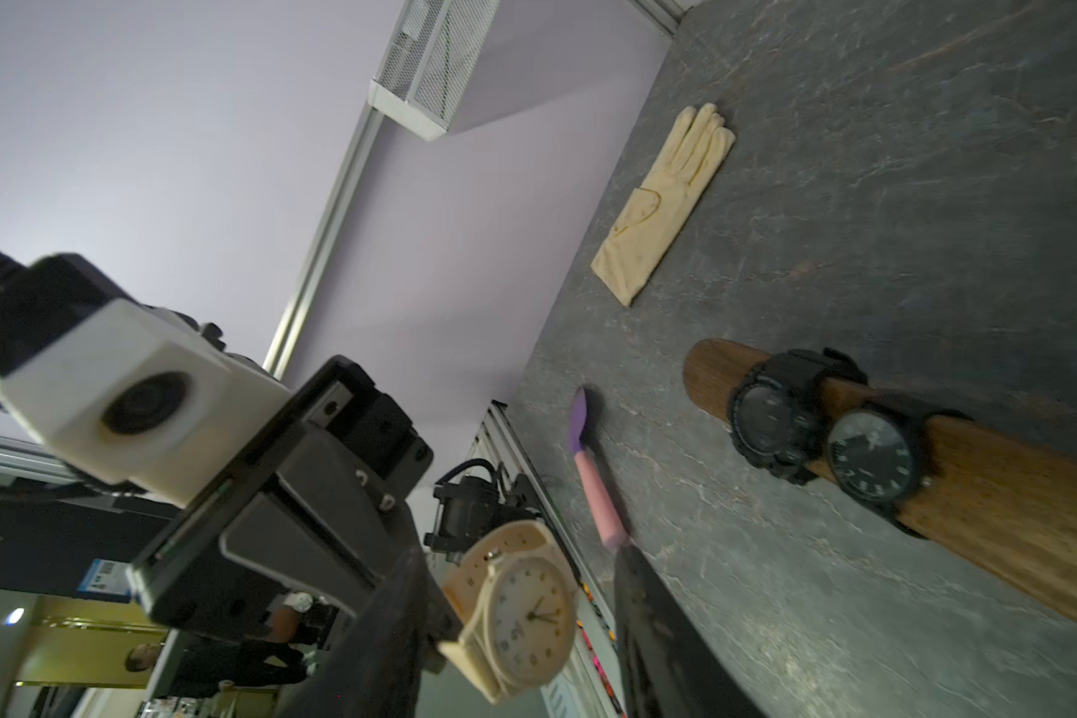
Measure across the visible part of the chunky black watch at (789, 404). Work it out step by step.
Real size ~ 6.9 cm
Edge pixels: (756, 466), (818, 353)
Size in pixels = sqrt((818 - 756)**2 + (466 - 353)**2) = 129 px
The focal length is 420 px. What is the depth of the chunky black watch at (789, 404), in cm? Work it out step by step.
Depth = focal length * real size / size in pixels = 420 * 6.9 / 129 = 22.5 cm
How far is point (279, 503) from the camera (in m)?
0.134
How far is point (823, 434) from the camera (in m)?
0.215
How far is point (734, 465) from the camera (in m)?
0.347
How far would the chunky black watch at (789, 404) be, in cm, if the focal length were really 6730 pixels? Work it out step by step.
Depth = focal length * real size / size in pixels = 6730 * 6.9 / 129 = 360.0 cm
